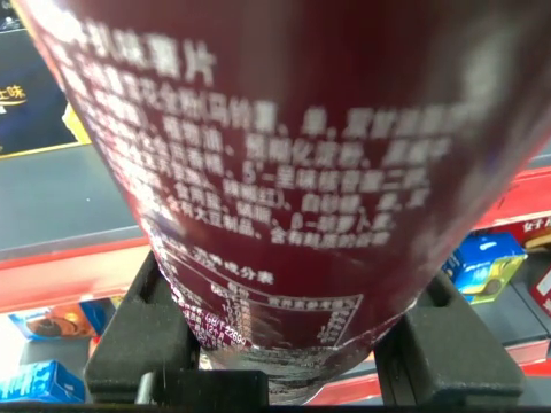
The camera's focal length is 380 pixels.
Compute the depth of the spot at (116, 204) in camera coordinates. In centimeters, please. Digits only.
26.7
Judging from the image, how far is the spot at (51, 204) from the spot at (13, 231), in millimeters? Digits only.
30
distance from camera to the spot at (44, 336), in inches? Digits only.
20.7
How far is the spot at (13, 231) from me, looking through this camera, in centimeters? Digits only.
24.7
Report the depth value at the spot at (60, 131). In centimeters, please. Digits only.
31.1
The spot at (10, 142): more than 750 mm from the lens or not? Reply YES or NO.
NO.
